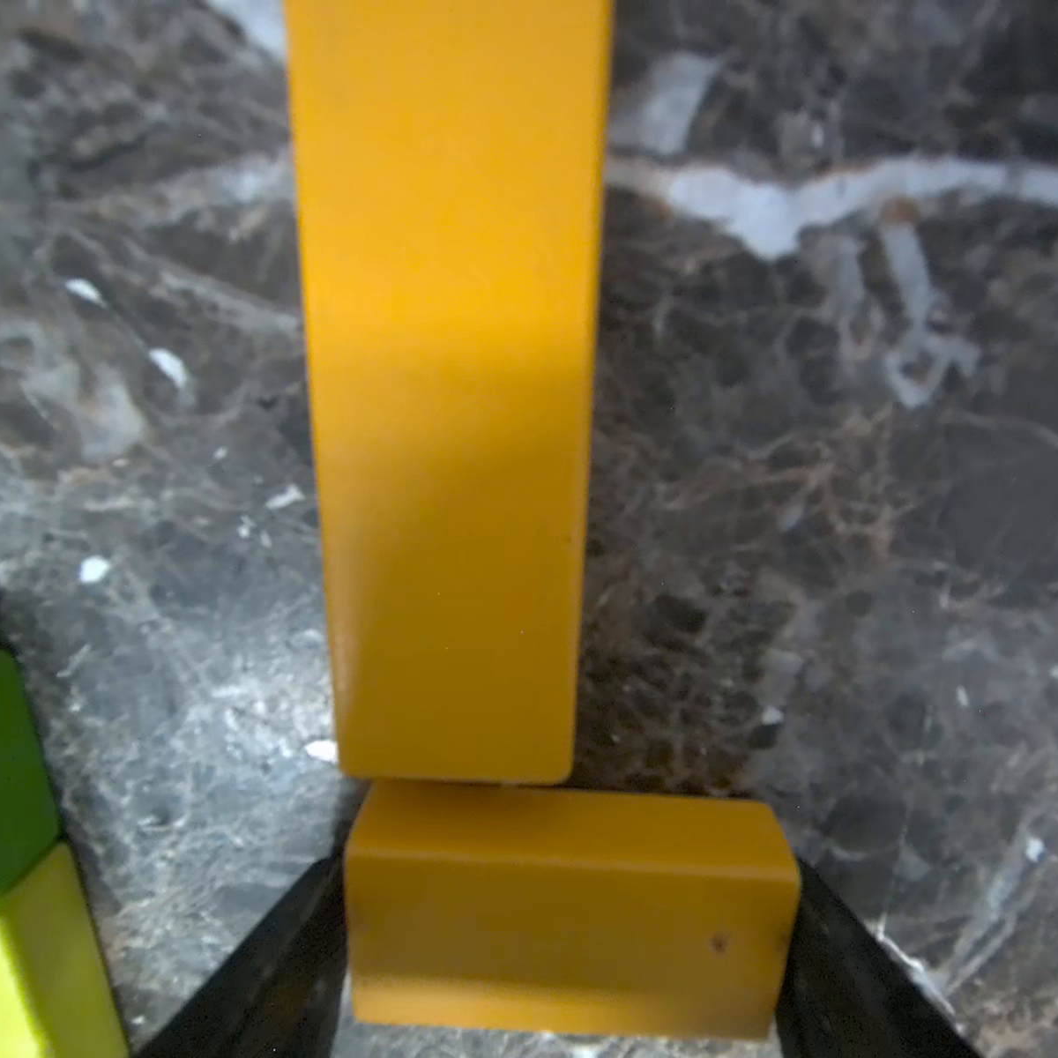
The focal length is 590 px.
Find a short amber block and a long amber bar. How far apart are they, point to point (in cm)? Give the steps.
Short amber block: at (567, 951), depth: about 7.9 cm
Long amber bar: at (446, 412), depth: about 6.1 cm
Gap in the image plane: about 6.5 cm
Depth gap = 7.9 - 6.1 = 1.8 cm
Distance = sqrt(gap in the image plane^2 + depth gap^2) = sqrt(6.5^2 + 1.8^2) = 6.7 cm
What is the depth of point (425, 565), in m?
0.066
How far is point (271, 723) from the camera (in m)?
0.088
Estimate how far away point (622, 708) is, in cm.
8.8
